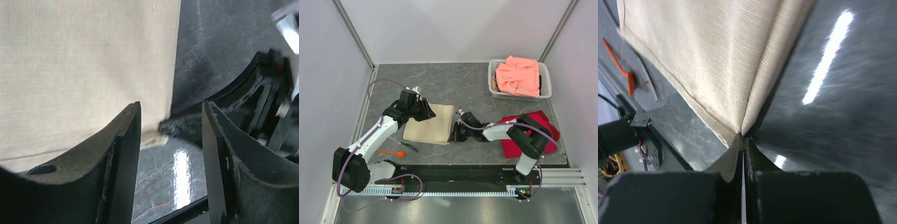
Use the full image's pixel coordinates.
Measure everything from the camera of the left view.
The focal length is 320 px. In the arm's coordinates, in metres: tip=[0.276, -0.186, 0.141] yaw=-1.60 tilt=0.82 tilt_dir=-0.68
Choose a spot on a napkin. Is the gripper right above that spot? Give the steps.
Napkin: pixel (49, 12)
Spot straight below the gripper: (83, 58)
Error right in the image ≈ -0.023 m
Error up in the image ≈ 0.038 m
Image right, in the arm's axes = (cos(yaw), sin(yaw)) = (cos(-1.60), sin(-1.60)) = (-0.029, -1.000)
Image up, in the arm's axes = (-sin(yaw), cos(yaw)) = (1.000, -0.029)
Move = error right · image right + error up · image up = -0.023 · (-0.029, -1.000) + 0.038 · (1.000, -0.029) = (0.039, 0.022) m
Goal = tip + move = (0.276, -0.186) + (0.039, 0.022) = (0.315, -0.164) m
Distance to move = √(0.039² + 0.022²) = 0.045 m
Lined up (within 0.02 m)? 0.045 ≥ 0.02, so no
